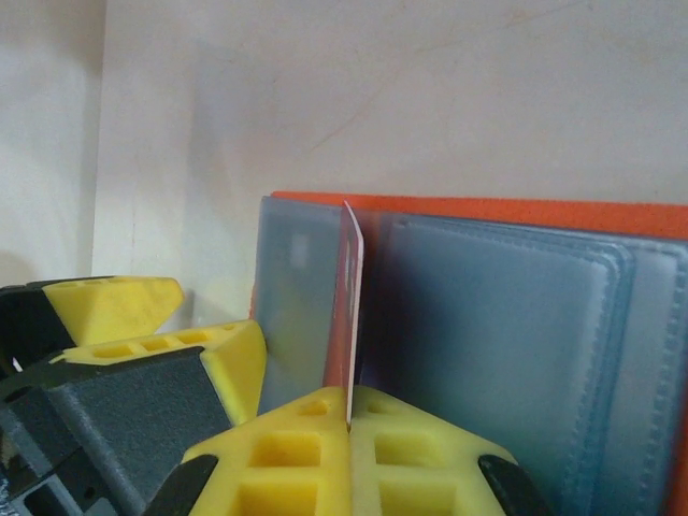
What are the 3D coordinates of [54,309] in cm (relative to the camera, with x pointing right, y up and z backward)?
(-13.6, -2.4, -19.8)

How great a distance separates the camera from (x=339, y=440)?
6.8 centimetres

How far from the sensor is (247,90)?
0.193 meters

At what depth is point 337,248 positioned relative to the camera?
0.121 metres

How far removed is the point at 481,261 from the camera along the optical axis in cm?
8.5

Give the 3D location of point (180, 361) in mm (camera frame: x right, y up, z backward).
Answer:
(-44, -28, -114)

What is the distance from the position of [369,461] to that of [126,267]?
1.198 feet

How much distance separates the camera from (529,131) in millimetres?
88

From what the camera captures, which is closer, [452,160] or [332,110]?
[452,160]

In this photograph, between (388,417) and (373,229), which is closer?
(388,417)

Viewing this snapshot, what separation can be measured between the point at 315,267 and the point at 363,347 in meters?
0.030

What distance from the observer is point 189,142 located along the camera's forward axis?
0.252 m

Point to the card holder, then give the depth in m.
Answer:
(505, 211), 0.090 m

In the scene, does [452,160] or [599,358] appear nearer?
[599,358]

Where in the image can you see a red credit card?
(346, 312)

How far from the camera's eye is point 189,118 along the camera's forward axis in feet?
0.832

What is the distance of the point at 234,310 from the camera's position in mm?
196

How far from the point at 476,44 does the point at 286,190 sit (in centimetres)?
8.7
